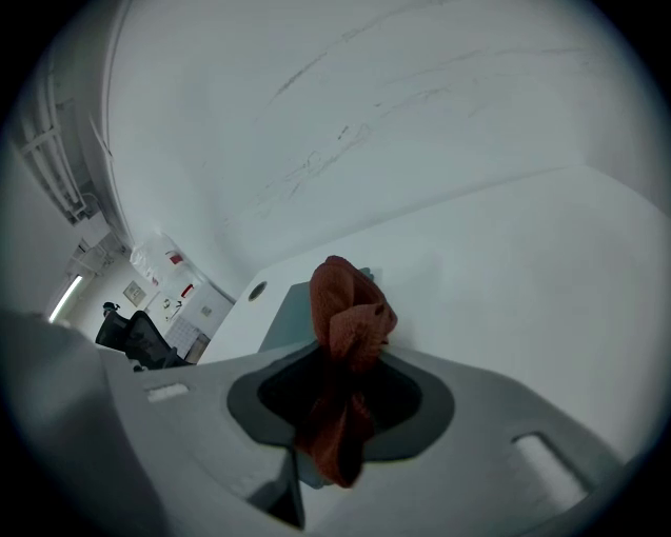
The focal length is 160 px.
How much distance separates the camera from the cloth at (346, 310) in millimeters? Number only.
107
How far from the camera would you say the spot at (283, 338) is in millimeters? Number only.
202
The notebook at (280, 314) — depth in millimeters? Number only.
246
Compute the depth of the spot at (279, 206) in camera coordinates. Give it in millimeters. Number only.
365
